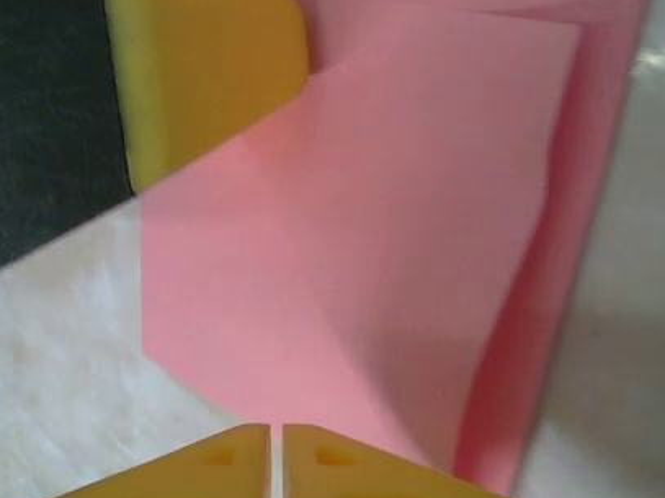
Input: Where along the depth axis is the spot at (187, 214), counting from the camera? Answer in millimetres. Roughly is fine.
Output: 137 mm
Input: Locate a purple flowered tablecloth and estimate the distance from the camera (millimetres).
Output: I don't see the purple flowered tablecloth anywhere in the frame.
